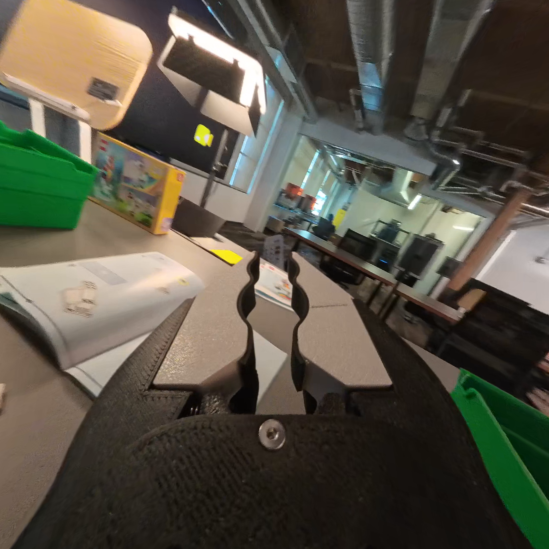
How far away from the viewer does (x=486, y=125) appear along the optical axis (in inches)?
135.15

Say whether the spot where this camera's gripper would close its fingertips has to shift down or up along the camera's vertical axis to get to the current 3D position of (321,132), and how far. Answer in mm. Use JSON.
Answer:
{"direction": "up", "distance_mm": 2965}

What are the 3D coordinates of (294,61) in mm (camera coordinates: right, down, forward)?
(288, -3039, 3292)

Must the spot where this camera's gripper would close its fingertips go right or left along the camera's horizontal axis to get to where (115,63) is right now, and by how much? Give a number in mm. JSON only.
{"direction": "left", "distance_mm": 350}

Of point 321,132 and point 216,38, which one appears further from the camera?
point 321,132

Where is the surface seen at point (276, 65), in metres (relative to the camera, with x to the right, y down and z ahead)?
(0.028, -3.145, 3.473)

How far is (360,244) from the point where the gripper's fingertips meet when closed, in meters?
3.19

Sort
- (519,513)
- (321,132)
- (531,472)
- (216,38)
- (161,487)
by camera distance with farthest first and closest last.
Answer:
(321,132) → (216,38) → (531,472) → (519,513) → (161,487)

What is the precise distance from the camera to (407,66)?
301.0 centimetres

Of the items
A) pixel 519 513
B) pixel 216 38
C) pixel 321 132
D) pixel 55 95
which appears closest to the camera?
pixel 519 513

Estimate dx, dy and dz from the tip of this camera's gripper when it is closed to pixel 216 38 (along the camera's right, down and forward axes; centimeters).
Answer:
(-12.0, -48.0, 32.8)

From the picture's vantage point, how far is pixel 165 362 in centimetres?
7.0

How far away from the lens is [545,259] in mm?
4842

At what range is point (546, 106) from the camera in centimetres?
271.7

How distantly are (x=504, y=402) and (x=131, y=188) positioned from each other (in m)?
0.63

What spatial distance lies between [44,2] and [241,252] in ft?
2.37

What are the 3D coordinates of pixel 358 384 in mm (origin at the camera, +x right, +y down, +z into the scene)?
(23, 30, 64)

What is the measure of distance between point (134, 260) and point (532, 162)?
554.9 cm

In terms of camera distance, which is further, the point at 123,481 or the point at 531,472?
the point at 531,472

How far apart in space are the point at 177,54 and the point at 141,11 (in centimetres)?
134.9

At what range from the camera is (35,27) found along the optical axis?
52.9 centimetres

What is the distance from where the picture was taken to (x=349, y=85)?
384.3 cm

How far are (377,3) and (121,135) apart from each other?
242.6 cm

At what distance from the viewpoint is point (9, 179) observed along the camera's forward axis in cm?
27.2

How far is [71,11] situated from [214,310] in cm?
86.8

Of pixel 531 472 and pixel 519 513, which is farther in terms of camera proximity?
pixel 531 472

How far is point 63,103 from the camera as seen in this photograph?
1.601ft
